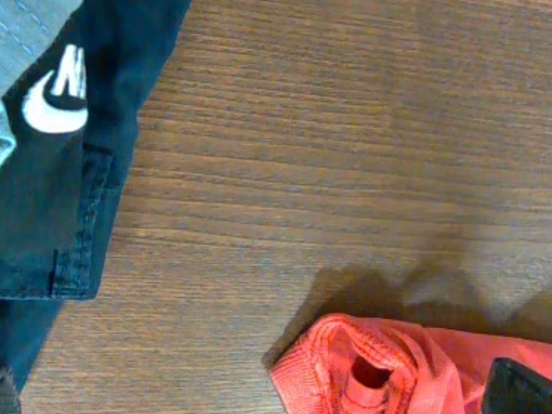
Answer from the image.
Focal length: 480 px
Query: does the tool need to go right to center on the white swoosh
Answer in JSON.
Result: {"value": false}
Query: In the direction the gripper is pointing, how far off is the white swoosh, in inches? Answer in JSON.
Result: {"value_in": 2.2}
